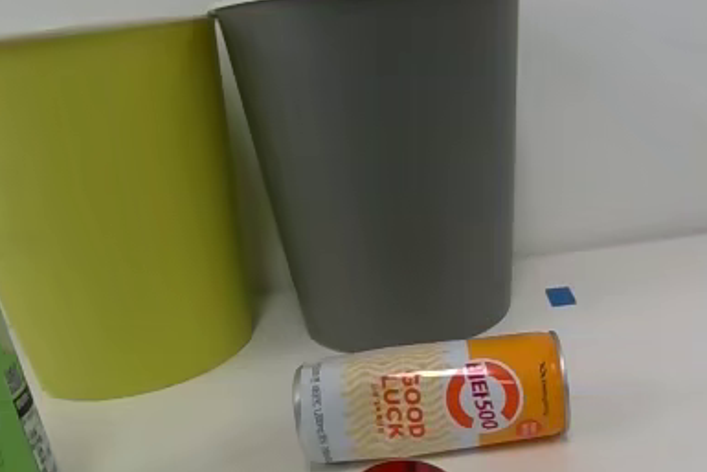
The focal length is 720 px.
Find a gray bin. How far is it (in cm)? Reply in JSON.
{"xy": [384, 151], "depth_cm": 42.9}
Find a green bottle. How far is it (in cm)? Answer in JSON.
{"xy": [15, 456], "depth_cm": 30.6}
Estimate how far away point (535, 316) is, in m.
0.52
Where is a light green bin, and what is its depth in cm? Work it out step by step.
Location: (105, 204)
Opposite edges: (98, 31), (137, 393)
Size in the image = √((137 − 98)² + (393 − 31)²) = 364 px
Real size ≈ 22.6 cm
Depth = focal length × real size / size in the image = 720 × 22.6 / 364 = 44.7 cm
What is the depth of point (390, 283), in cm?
47.1
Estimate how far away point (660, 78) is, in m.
0.59
